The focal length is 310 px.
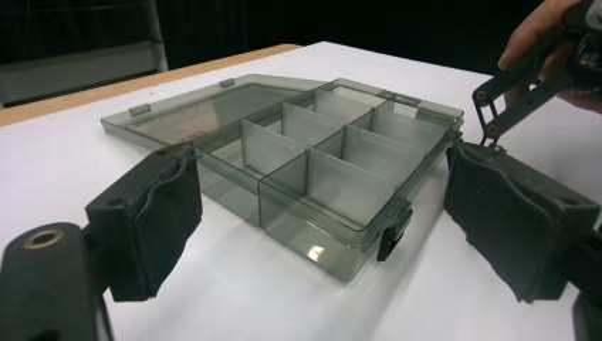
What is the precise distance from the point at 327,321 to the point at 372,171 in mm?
123

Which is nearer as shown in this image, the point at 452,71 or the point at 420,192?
the point at 420,192

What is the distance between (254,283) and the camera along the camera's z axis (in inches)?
6.50

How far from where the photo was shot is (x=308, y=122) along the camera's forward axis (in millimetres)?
261

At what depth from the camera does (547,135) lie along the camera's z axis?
34.7cm

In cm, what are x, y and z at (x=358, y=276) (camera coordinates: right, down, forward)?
(3.2, 5.9, 17.3)

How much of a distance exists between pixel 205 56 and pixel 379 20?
3.637 feet

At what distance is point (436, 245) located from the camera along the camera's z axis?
0.20m

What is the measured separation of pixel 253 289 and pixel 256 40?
1.08 meters

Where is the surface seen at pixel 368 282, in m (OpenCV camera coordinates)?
(0.037, 0.061, 0.170)

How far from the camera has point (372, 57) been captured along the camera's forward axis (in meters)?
0.60

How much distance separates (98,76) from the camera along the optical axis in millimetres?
1471

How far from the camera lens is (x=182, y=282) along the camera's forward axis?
0.16m

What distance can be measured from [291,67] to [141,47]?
52.44 inches

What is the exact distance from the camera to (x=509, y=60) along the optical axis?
0.634 ft

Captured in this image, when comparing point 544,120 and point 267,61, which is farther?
point 267,61

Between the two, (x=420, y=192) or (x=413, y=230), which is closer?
(x=413, y=230)

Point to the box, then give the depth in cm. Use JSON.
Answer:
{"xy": [334, 164], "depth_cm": 19.7}
